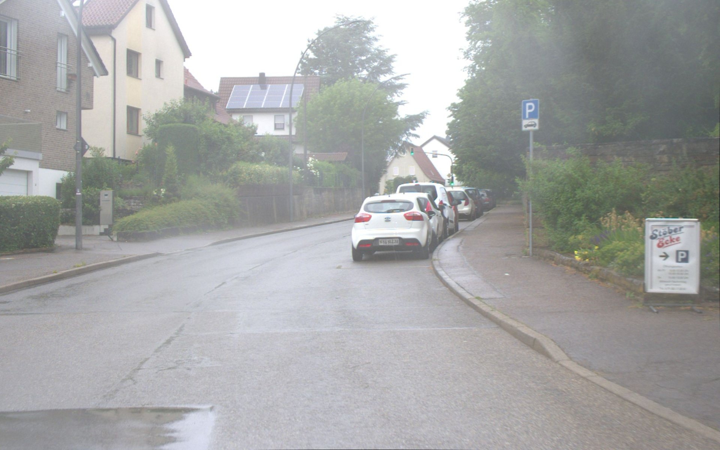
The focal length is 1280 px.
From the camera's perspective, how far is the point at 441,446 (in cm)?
788

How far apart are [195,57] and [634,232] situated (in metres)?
51.8

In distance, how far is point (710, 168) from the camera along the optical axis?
2308 centimetres

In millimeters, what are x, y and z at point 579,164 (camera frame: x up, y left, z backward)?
(1019, -4086, -23612)

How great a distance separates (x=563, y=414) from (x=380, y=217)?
1980cm

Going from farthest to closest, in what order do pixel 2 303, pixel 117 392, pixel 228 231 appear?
pixel 228 231 → pixel 2 303 → pixel 117 392

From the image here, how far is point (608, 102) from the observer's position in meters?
28.0

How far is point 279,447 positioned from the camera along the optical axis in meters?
7.94

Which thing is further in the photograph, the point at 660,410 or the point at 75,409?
the point at 75,409

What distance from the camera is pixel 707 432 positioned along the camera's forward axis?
8.12m

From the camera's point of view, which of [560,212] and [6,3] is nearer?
[560,212]

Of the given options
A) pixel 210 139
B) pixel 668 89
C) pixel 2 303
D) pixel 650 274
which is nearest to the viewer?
pixel 650 274

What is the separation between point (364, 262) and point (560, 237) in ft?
15.7

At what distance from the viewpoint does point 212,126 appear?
60778 millimetres

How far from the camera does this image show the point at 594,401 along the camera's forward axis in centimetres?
946

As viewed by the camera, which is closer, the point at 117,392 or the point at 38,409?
the point at 38,409

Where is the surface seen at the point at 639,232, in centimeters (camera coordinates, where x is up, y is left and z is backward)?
(-19, -444, -2029)

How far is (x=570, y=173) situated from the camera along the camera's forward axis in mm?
23545

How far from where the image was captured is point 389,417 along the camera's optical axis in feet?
29.6

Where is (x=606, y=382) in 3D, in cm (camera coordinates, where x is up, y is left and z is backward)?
(-129, -199, -1029)

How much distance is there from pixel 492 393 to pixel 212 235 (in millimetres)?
32555

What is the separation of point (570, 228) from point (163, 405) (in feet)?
50.5

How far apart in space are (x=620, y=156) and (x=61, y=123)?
29410mm
